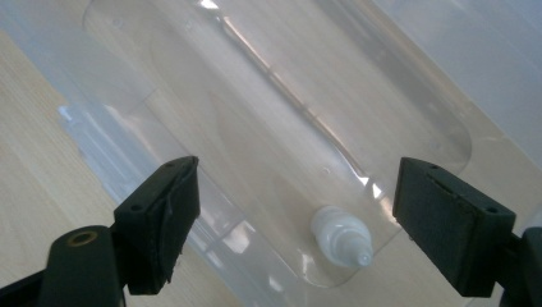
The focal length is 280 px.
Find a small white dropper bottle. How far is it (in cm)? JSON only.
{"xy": [343, 243], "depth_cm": 15.1}
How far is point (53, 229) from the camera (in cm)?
21.8
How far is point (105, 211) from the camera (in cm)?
21.8
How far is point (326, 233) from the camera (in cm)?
16.4
